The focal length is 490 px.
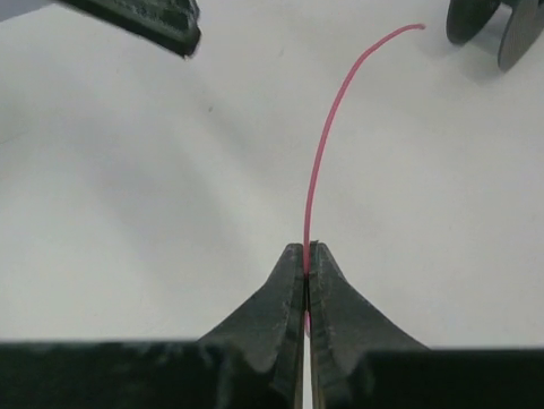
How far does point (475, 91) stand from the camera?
528mm

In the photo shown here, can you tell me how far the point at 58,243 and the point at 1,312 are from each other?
0.227ft

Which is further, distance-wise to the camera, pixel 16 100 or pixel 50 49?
pixel 50 49

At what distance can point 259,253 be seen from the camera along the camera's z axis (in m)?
0.426

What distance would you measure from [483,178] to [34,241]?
1.372ft

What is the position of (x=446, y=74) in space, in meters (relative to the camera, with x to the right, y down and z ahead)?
(0.200, -0.152, 0.545)

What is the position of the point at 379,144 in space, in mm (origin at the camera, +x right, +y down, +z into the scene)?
(109, -63, 489)

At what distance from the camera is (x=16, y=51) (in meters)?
0.595

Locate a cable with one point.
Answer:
(333, 111)

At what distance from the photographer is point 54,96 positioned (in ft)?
1.797

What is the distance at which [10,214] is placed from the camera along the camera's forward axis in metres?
0.464

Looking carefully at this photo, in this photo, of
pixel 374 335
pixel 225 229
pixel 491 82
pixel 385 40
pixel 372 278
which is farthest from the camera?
pixel 385 40

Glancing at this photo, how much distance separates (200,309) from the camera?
0.400m

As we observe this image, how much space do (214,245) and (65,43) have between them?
34.6cm

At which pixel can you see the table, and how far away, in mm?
(115, 199), 465 mm

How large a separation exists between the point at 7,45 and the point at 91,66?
0.116 m

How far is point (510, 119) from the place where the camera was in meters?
0.501

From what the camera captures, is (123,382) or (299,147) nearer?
(123,382)

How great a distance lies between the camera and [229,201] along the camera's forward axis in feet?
1.502
